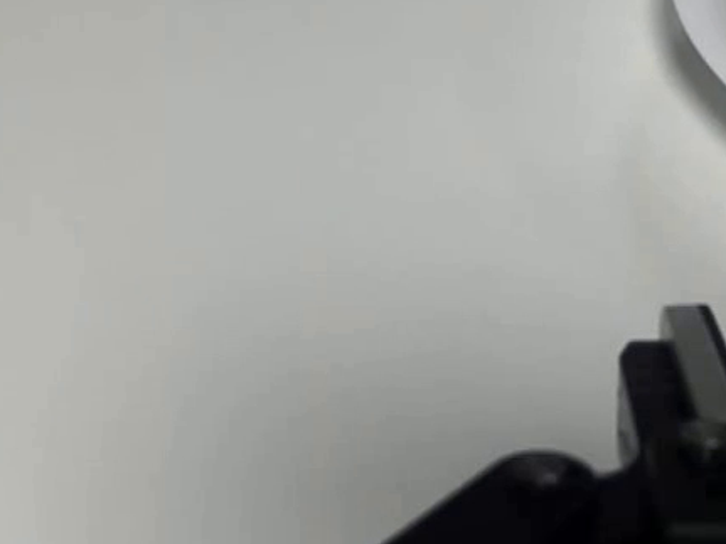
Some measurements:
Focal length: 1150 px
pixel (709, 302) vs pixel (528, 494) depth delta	24.8 centimetres
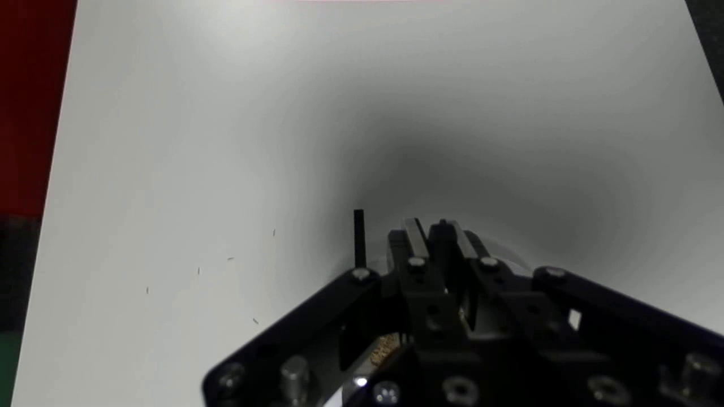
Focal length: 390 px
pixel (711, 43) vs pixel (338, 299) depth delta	25.6 centimetres
